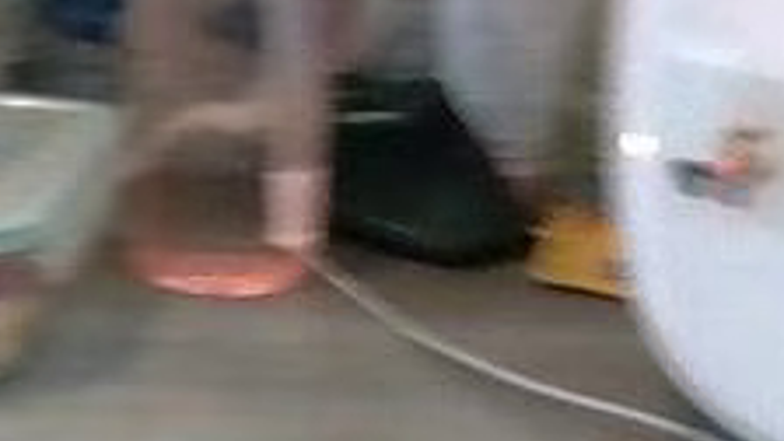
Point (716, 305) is 5 centimeters above the countertop.
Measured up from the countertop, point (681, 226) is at 7 centimeters.
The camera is 21 centimeters above the countertop.
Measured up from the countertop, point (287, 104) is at 7 centimeters.
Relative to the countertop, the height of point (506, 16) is 9 centimeters.
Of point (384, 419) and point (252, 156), point (252, 156) is higher.
